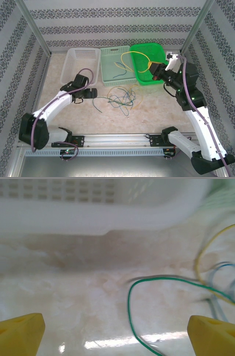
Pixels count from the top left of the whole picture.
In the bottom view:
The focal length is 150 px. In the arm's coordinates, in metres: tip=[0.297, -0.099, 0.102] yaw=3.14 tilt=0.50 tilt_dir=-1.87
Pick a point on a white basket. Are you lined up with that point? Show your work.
White basket: pixel (92, 212)
Spot straight below the gripper: (104, 297)
Offset right in the picture ≈ -0.016 m
Offset up in the picture ≈ 0.063 m
Picture right, in the arm's axes = (cos(yaw), sin(yaw)) = (cos(3.14), sin(3.14)) = (-1.000, 0.002)
Picture up, in the arm's axes = (-sin(yaw), cos(yaw)) = (-0.002, -1.000)
Move = offset right × picture right + offset up × picture up = -0.016 × (-1.000, 0.002) + 0.063 × (-0.002, -1.000) = (0.016, -0.063) m
Target = tip + move = (0.297, -0.099) + (0.016, -0.063) = (0.313, -0.162) m
Length of the move = √(0.016² + (-0.063)²) = 0.065 m
Lined up (within 0.02 m)? 0.065 ≥ 0.02, so no
